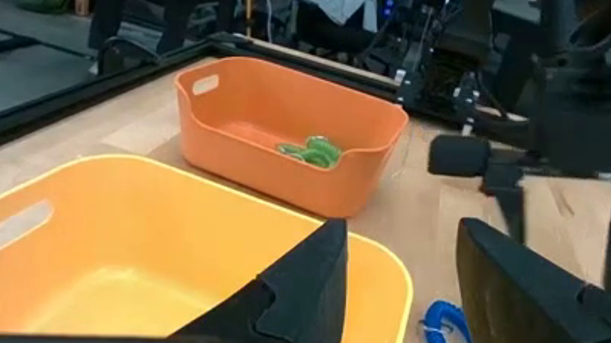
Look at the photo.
orange bin position in the image: column 357, row 124
dist the spot at column 254, row 153 to the spot at column 19, row 31: 3383 mm.
estimated depth of the spot at column 13, row 52: 3020 mm.
